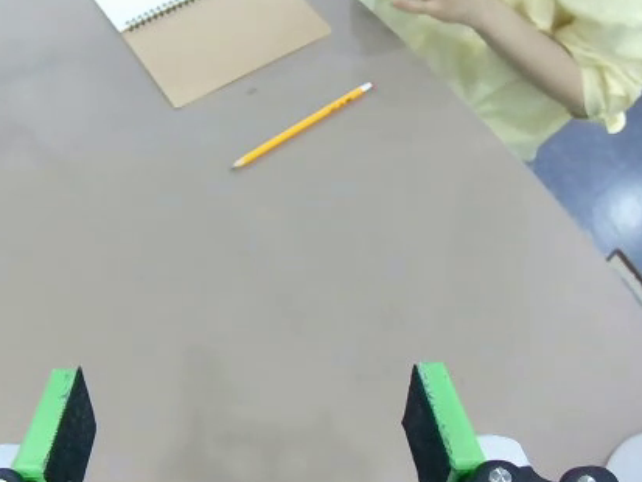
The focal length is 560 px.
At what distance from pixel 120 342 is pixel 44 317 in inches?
3.00

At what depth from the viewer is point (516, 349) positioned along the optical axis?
487 millimetres

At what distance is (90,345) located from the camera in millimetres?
451

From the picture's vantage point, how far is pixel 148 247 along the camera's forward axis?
49.3 cm

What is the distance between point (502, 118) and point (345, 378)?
0.469 metres

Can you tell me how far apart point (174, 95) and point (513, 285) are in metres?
0.389

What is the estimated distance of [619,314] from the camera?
1.677 feet

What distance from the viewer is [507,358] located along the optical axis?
0.483m

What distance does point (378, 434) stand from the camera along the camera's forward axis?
0.447 m

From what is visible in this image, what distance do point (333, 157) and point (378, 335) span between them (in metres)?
0.179

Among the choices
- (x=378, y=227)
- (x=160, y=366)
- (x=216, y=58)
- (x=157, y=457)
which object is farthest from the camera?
(x=216, y=58)

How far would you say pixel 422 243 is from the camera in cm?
52.1

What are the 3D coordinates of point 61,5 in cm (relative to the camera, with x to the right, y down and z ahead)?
(-31.9, -29.5, 61.0)

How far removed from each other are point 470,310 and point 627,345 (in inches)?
6.88

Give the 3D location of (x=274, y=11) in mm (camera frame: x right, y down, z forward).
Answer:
(-51, -269, 624)

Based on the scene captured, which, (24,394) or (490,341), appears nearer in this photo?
(24,394)

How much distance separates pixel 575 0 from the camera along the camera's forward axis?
1.740ft

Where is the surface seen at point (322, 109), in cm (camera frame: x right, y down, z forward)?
(0.3, -13.5, 57.1)

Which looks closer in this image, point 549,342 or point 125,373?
point 125,373

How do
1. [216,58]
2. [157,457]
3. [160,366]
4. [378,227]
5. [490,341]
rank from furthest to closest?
[216,58]
[378,227]
[490,341]
[160,366]
[157,457]

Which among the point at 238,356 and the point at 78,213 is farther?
the point at 78,213

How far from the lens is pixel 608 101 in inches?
23.75

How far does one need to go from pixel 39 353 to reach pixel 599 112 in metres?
0.664
